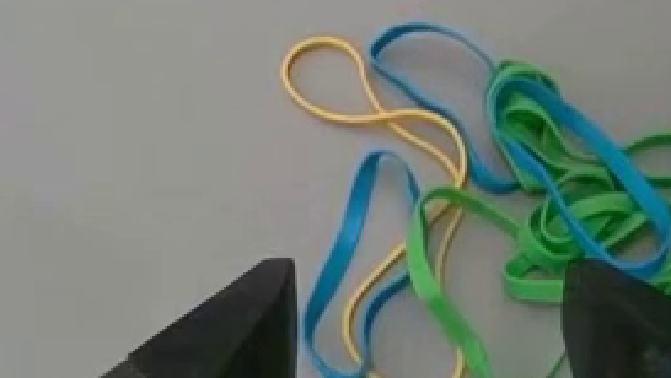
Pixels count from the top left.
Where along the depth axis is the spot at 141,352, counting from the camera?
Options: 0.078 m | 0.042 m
0.078 m
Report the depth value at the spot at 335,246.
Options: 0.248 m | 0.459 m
0.248 m
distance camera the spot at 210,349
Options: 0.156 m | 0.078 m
0.078 m
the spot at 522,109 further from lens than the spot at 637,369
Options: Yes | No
Yes
